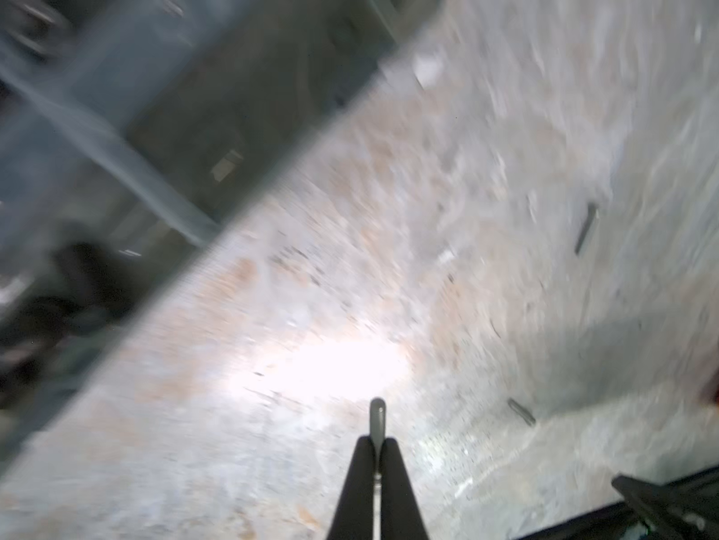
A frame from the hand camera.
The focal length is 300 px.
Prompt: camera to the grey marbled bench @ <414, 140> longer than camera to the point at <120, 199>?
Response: Yep.

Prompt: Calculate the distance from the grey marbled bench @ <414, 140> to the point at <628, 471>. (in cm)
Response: I'd say 42.8 cm.

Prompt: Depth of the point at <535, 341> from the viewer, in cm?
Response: I'd estimate 25.5 cm.

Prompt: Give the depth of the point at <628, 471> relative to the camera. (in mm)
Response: The point at <628, 471> sits about 330 mm away.

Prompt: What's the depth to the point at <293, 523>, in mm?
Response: Depth: 240 mm.

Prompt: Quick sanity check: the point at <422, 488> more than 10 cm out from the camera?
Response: Yep.

